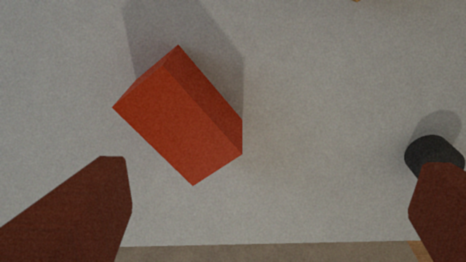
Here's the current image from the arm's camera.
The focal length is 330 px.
* **left or right from the gripper to the cylinder:** right
* **the block at pixel (183, 117) offset from the jaw tips along pointing direction:** 0.091 meters
* **the block at pixel (183, 117) horizontal offset from tool tip:** left: 0.038 meters
